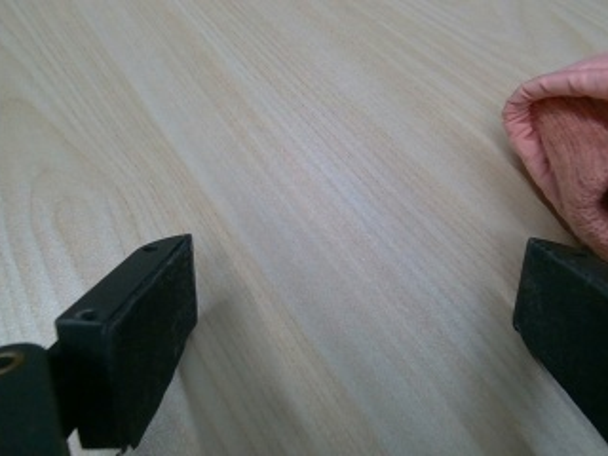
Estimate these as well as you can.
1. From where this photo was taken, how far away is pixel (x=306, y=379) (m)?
0.096m
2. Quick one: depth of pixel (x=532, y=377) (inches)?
3.7in
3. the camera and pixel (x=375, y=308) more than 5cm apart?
Yes
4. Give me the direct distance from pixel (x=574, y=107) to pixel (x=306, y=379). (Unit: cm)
9.1cm
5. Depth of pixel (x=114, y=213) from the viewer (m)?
0.119m
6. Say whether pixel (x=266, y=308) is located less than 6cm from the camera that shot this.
No
